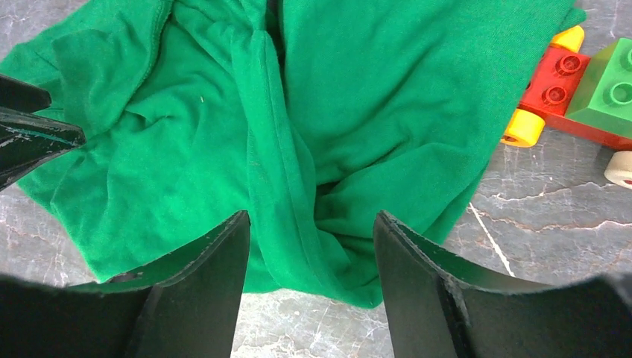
In this image, the depth of the surface at x=369, y=282 is roughly 18.1 cm.
When the surface at x=55, y=132 and the surface at x=438, y=286 are compared by camera distance, the farther is the surface at x=55, y=132.
The distance of the surface at x=55, y=132 from the surface at x=369, y=282 is about 20.8 cm.
The surface at x=521, y=131 lies at roughly 16.1 cm from the camera.
Along the camera's viewing axis, the surface at x=72, y=282 is 25.4 cm out.
Going straight from the surface at x=72, y=282 to the surface at x=244, y=309 covers 14.9 cm.
The surface at x=450, y=107 has a depth from the camera of 17.5 cm.
The surface at x=244, y=309 appears at a camera distance of 21.8 cm.
